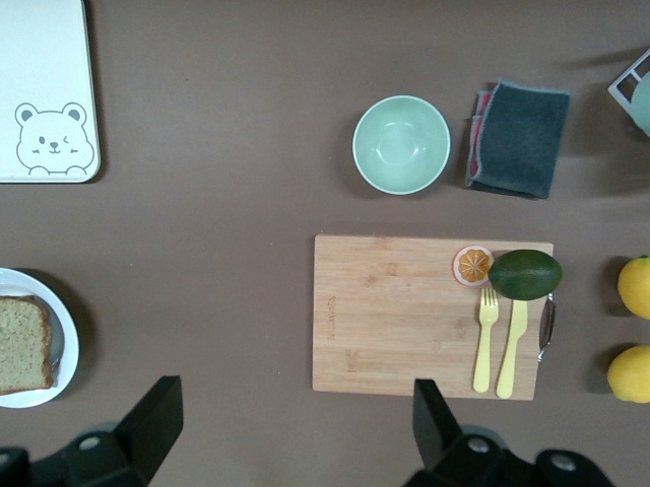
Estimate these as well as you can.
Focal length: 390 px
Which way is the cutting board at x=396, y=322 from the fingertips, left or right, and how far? My estimate is 11.5 cm right.
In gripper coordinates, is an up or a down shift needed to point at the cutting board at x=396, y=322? The gripper should go down.
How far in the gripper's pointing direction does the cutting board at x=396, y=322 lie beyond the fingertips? Still 39.6 cm.
